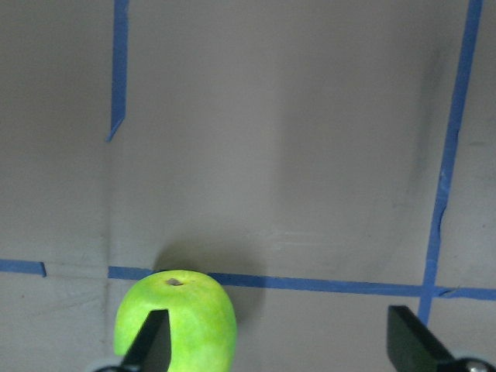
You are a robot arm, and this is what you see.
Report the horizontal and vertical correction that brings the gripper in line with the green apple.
Lining up the fingers on the green apple means moving them 4.1 centimeters to the left and 3.2 centimeters down.

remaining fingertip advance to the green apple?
Measured along the approach axis, the fingertips are short of the green apple by 6.0 centimeters.

